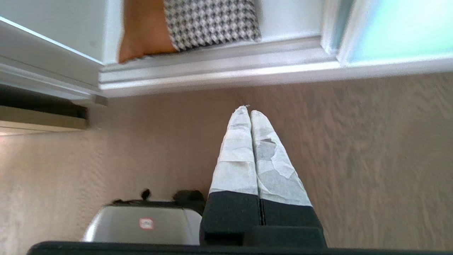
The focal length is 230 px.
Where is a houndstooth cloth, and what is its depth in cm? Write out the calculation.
Pixel: (206, 22)
Opposite edges: (167, 26), (254, 14)
Size in pixels = sqrt((254 - 167)**2 + (26 - 14)**2) = 88 px
Real size ~ 23.7 cm
Depth = focal length * real size / size in pixels = 230 * 23.7 / 88 = 61.9 cm
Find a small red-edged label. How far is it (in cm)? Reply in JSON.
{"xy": [145, 222], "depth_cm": 50.3}
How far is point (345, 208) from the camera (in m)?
0.622
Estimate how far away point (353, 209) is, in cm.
61.6
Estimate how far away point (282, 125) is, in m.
0.692
